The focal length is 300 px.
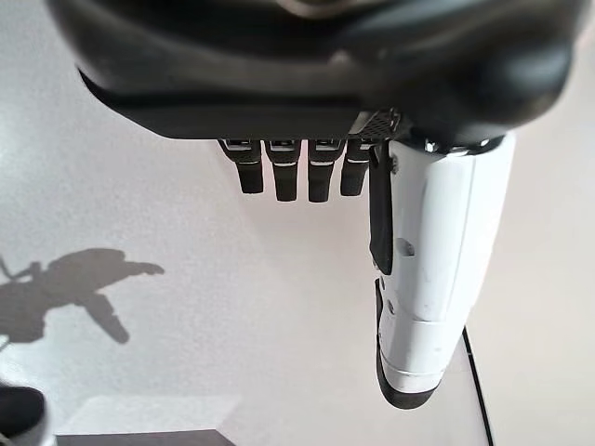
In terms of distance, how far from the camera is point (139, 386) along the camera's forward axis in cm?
54.2

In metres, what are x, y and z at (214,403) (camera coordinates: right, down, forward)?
(-0.190, 0.378, 0.620)

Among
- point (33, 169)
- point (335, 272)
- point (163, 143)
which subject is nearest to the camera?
point (33, 169)

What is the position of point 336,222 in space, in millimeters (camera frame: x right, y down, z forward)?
(110, 13, 1146)

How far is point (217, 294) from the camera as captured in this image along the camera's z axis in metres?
0.713

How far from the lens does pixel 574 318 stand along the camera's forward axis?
118.1 centimetres

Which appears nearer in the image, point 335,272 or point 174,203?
point 174,203

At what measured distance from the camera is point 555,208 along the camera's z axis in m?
1.291

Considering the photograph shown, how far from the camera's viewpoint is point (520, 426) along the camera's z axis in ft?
3.919

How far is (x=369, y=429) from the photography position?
2.922ft

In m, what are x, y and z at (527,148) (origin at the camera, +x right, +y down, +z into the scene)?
(1.007, -0.325, 1.384)

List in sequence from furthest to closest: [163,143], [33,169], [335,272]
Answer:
[335,272]
[163,143]
[33,169]

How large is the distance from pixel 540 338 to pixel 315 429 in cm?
103.9

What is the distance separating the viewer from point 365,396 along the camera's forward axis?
3.047ft

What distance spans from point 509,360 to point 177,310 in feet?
4.471

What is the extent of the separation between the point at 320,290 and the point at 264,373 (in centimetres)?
31.1

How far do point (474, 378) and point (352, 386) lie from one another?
820 mm

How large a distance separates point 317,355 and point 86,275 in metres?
0.598

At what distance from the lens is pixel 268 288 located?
0.823 m

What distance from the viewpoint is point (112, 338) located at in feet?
1.763

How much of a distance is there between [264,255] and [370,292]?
0.488 m

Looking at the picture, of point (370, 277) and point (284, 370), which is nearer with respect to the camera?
point (284, 370)

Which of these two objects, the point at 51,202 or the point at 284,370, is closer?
the point at 51,202
